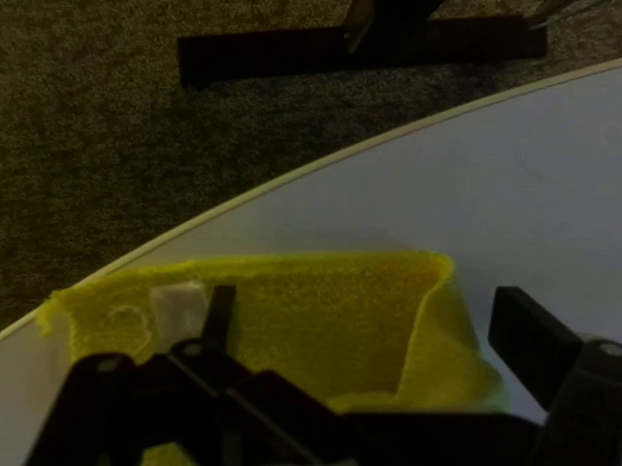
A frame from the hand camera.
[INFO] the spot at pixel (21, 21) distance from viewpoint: 81.0 centimetres
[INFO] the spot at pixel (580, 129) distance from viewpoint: 16.8 centimetres
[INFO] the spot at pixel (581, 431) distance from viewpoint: 8.5 centimetres
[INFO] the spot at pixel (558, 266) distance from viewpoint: 17.4 centimetres
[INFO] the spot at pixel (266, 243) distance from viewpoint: 16.4 centimetres
